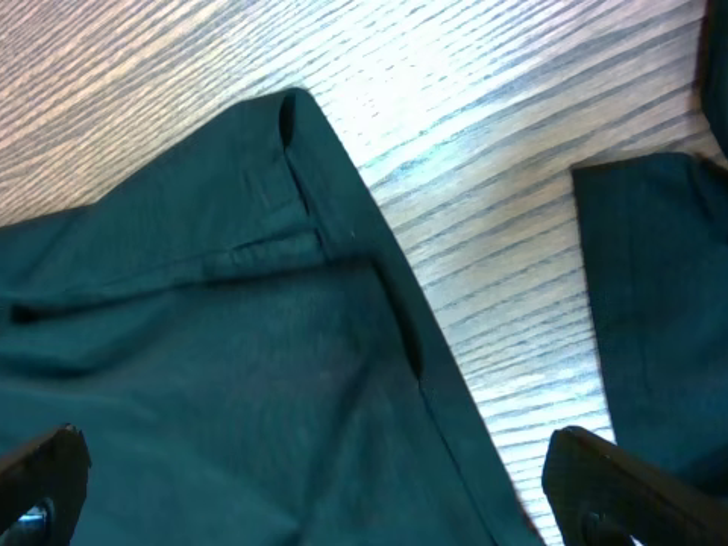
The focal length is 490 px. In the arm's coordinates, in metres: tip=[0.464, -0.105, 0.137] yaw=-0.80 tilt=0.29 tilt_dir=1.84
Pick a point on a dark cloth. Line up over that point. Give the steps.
Dark cloth: at (193, 317)
Spot straight below the gripper: (396, 263)
Error right in the picture ≈ -0.105 m
Error up in the picture ≈ -0.038 m
Picture right, in the arm's axes = (cos(yaw), sin(yaw)) = (cos(-0.80), sin(-0.80)) = (0.697, -0.717)
Picture up, in the arm's axes = (-sin(yaw), cos(yaw)) = (0.717, 0.697)
Move = error right * picture right + error up * picture up = -0.105 * (0.697, -0.717) + (-0.038) * (0.717, 0.697) = (-0.100, 0.049) m
Goal = tip + move = (0.464, -0.105) + (-0.100, 0.049) = (0.364, -0.056) m
Distance to move = sqrt((-0.100)^2 + 0.049^2) = 0.111 m
Lined up already (within 0.02 m)? 0.111 >= 0.02, so no
